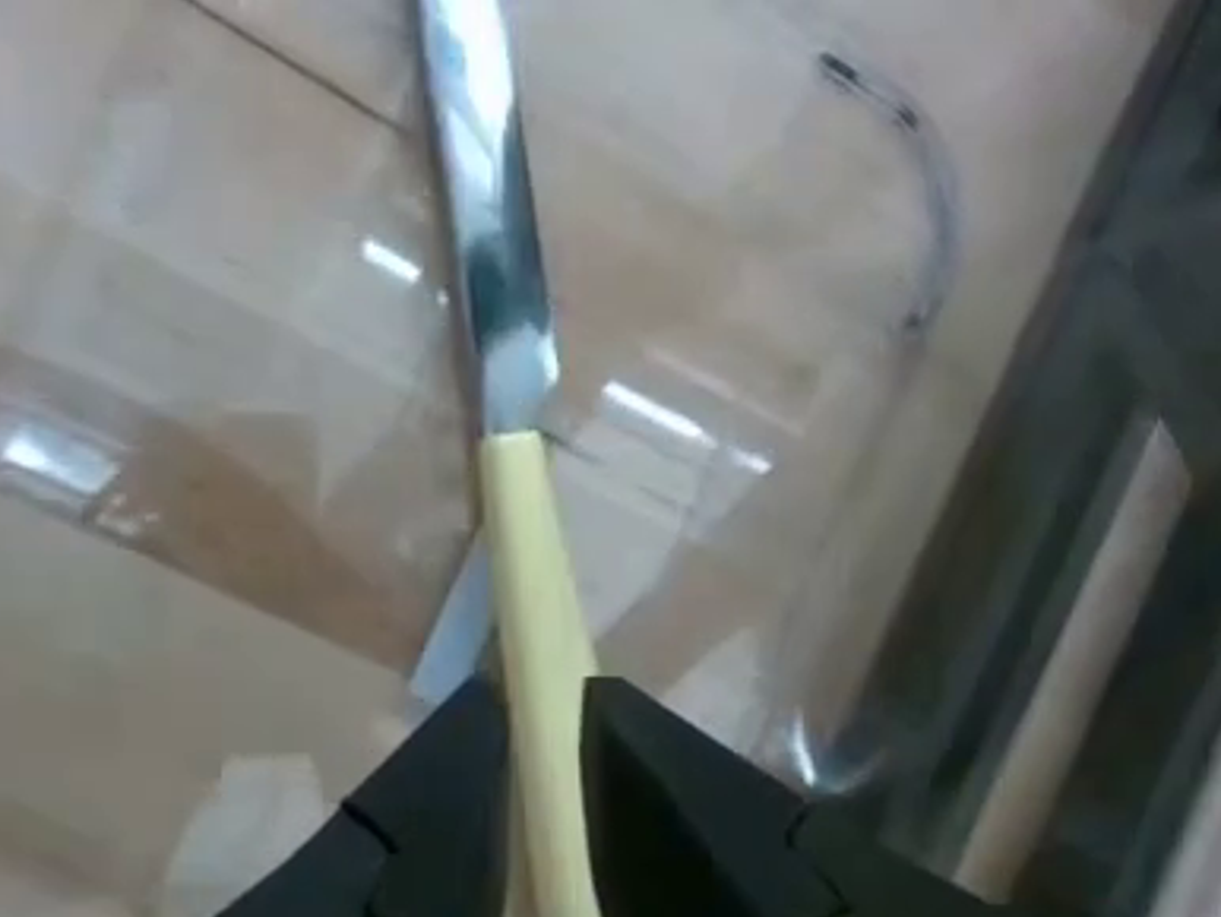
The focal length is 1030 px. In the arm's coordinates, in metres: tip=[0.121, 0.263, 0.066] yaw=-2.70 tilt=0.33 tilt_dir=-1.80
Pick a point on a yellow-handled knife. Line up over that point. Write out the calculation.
Yellow-handled knife: at (526, 564)
Going straight down, the gripper lands at: (442, 620)
Offset right in the picture ≈ 0.013 m
Offset up in the picture ≈ 0.011 m
Picture right, in the arm's axes = (cos(yaw), sin(yaw)) = (cos(-2.70), sin(-2.70)) = (-0.904, -0.427)
Picture up, in the arm's axes = (-sin(yaw), cos(yaw)) = (0.427, -0.904)
Move = offset right × picture right + offset up × picture up = 0.013 × (-0.904, -0.427) + 0.011 × (0.427, -0.904) = (-0.007, -0.015) m
Goal = tip + move = (0.121, 0.263) + (-0.007, -0.015) = (0.114, 0.248) m
Distance to move = √((-0.007)² + (-0.015)²) = 0.017 m
Lined up to begin with (within 0.02 m)? 0.017 < 0.02, so yes
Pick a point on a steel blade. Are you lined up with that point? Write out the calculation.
Steel blade: at (476, 219)
Going straight down, the gripper lands at: (442, 620)
Offset right in the picture ≈ 0.005 m
Offset up in the picture ≈ 0.069 m
Picture right, in the arm's axes = (cos(yaw), sin(yaw)) = (cos(-2.70), sin(-2.70)) = (-0.904, -0.427)
Picture up, in the arm's axes = (-sin(yaw), cos(yaw)) = (0.427, -0.904)
Move = offset right × picture right + offset up × picture up = 0.005 × (-0.904, -0.427) + 0.069 × (0.427, -0.904) = (0.025, -0.065) m
Goal = tip + move = (0.121, 0.263) + (0.025, -0.065) = (0.146, 0.198) m
Distance to move = √(0.025² + (-0.065)²) = 0.070 m
Lined up (within 0.02 m)? 0.070 ≥ 0.02, so no
